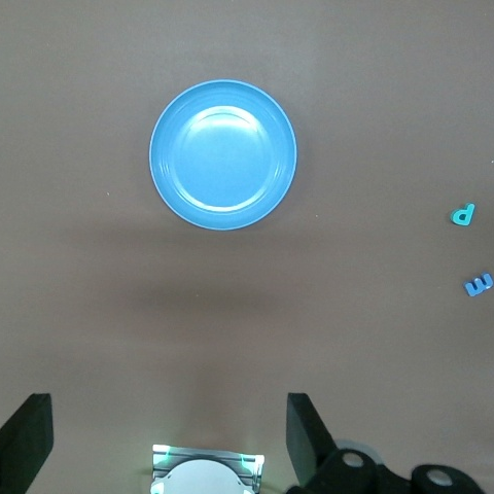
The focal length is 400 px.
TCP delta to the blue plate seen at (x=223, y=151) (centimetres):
5 to the right; 17 up; 40 forward
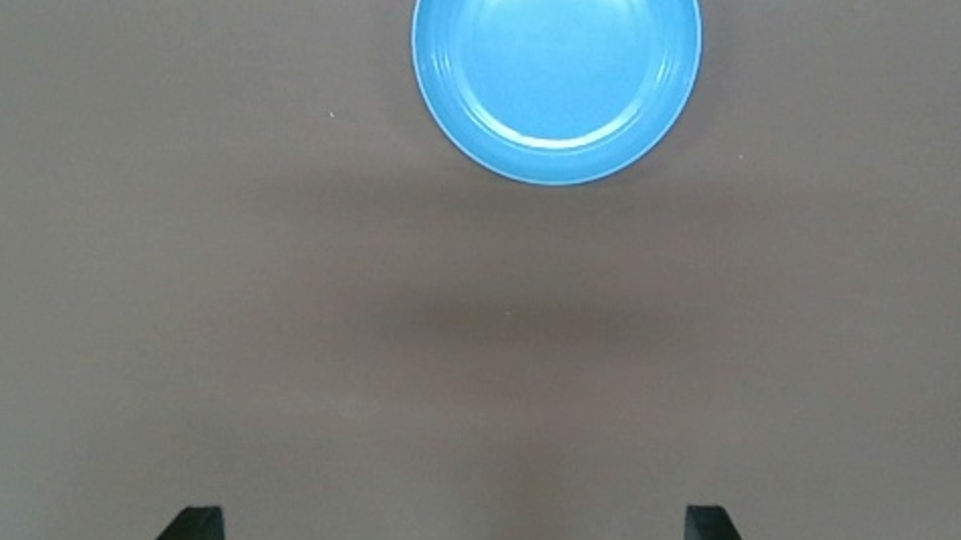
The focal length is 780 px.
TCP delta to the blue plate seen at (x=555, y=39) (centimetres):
4 to the right; 16 up; 40 forward
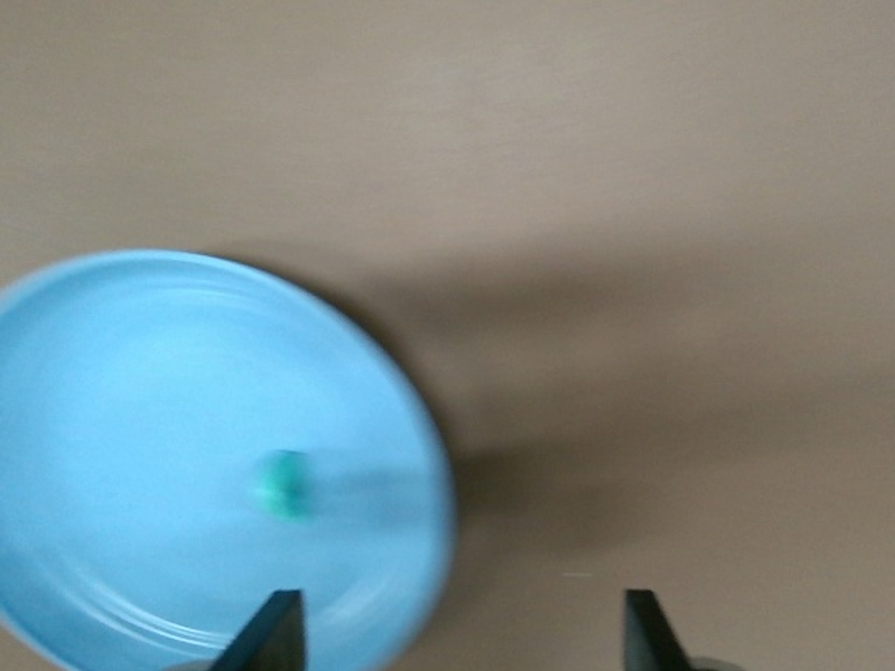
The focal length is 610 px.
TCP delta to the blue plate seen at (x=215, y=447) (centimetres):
11 to the left; 3 up; 9 forward
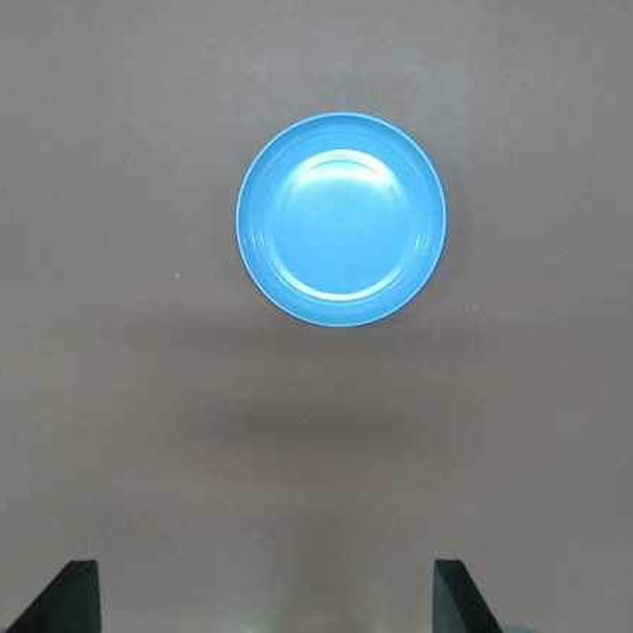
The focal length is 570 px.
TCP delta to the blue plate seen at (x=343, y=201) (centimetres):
5 to the right; 18 up; 40 forward
